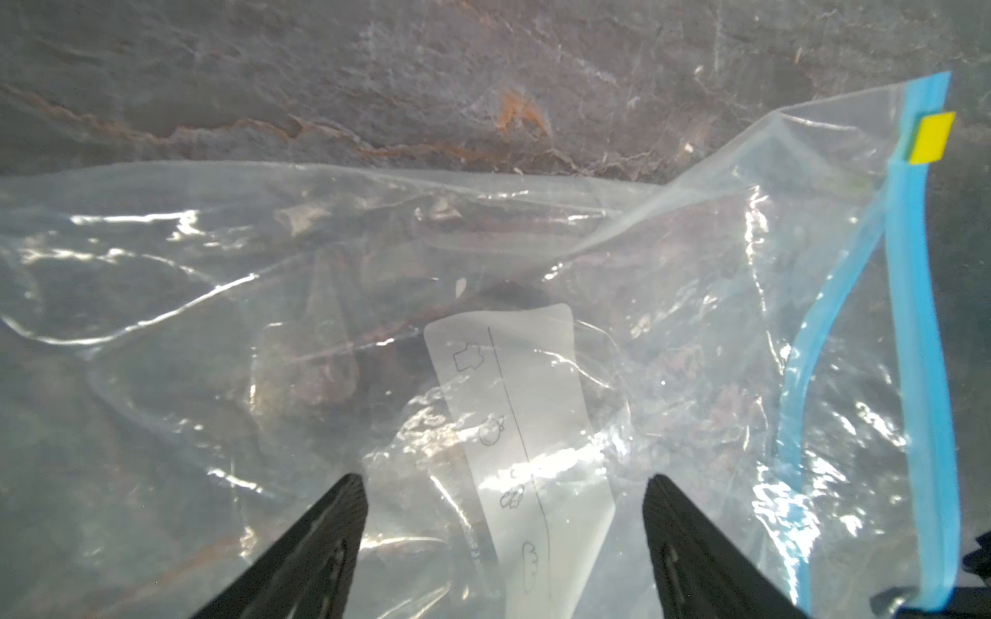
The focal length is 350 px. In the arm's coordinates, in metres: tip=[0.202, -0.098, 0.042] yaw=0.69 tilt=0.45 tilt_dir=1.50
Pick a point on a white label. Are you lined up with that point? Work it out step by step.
White label: pixel (500, 355)
Where the gripper would land: (466, 431)
Offset right in the image ≈ 0.013 m
Offset up in the image ≈ 0.025 m
Image right, in the arm's axes = (cos(yaw), sin(yaw)) = (cos(0.69), sin(0.69)) = (0.771, 0.637)
Image up, in the arm's axes = (-sin(yaw), cos(yaw)) = (-0.637, 0.771)
Move = offset right * image right + offset up * image up = 0.013 * (0.771, 0.637) + 0.025 * (-0.637, 0.771) = (-0.006, 0.028) m
New position = tip + move = (0.202, -0.098) + (-0.006, 0.028) = (0.196, -0.070) m
Length of the move = sqrt((-0.006)^2 + 0.028^2) = 0.029 m
Lined up (within 0.02 m)? 0.029 >= 0.02, so no
